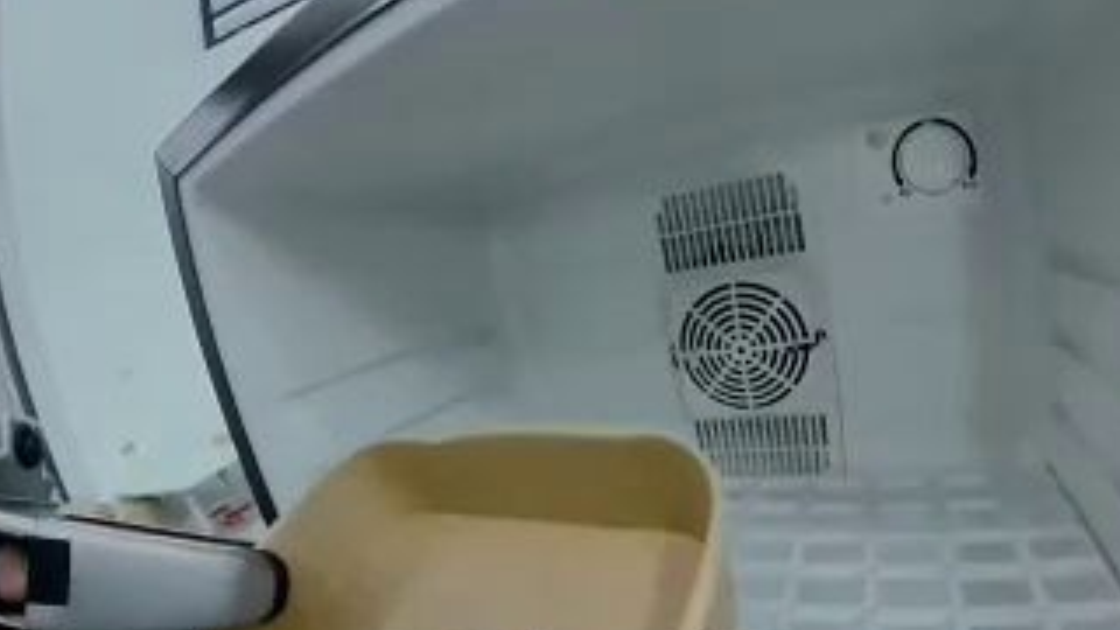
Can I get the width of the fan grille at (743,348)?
That'd be about 8.1 centimeters.
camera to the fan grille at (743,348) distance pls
It's 31.6 centimeters away.
